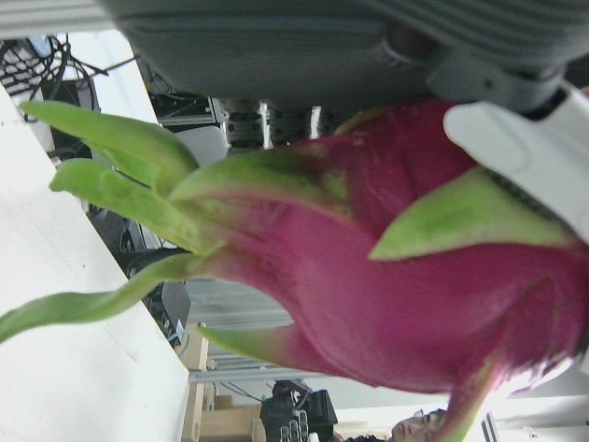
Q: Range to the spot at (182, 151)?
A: Approximately 0.114 metres.
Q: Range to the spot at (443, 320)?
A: Approximately 0.091 metres.
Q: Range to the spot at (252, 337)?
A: Approximately 0.126 metres.
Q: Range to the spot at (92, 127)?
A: Approximately 0.119 metres.
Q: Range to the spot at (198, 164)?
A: Approximately 0.113 metres.
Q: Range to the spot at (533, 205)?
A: Approximately 0.084 metres.
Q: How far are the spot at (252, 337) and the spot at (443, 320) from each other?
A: Approximately 0.058 metres.
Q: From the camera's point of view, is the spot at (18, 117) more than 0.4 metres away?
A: Yes.
